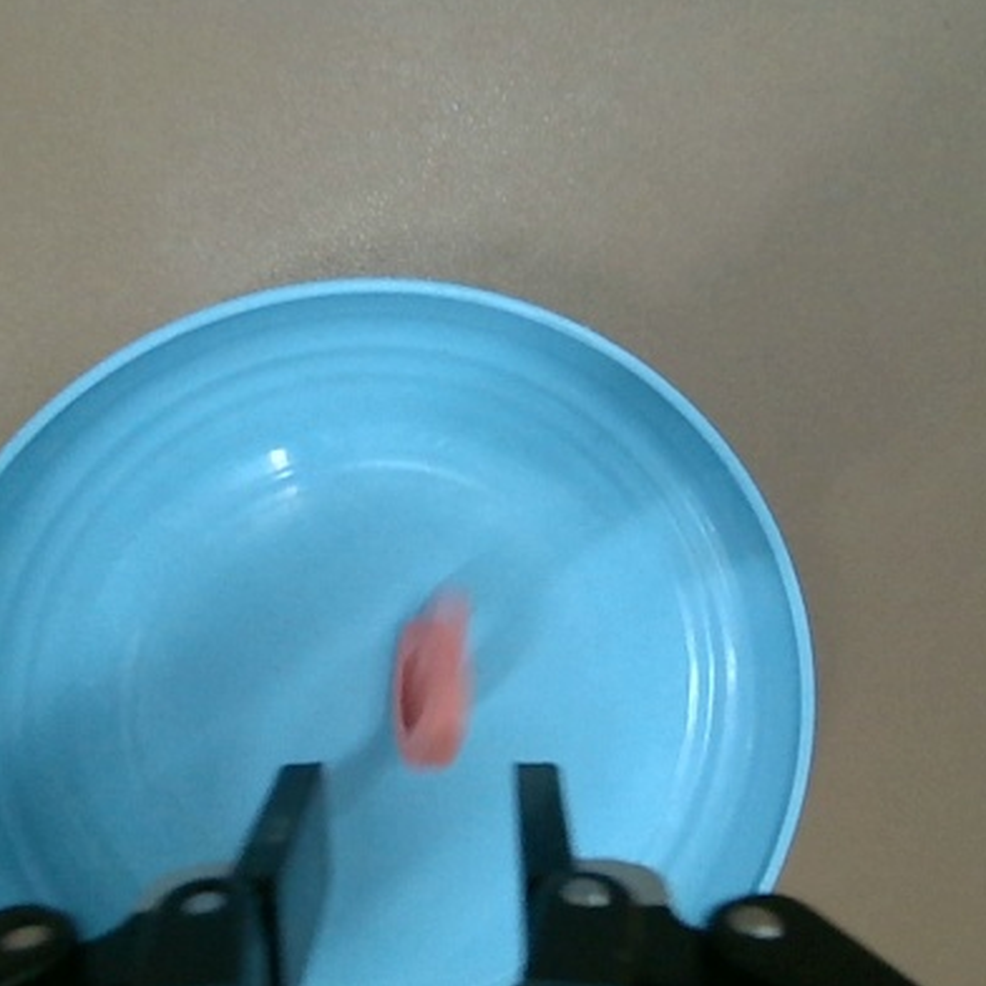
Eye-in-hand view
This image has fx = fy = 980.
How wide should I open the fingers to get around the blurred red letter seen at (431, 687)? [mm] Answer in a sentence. The width of the blurred red letter seen at (431, 687) is 18 millimeters.
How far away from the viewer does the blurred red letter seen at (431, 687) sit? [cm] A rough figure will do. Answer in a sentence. The blurred red letter seen at (431, 687) sits 23 centimeters from the camera.
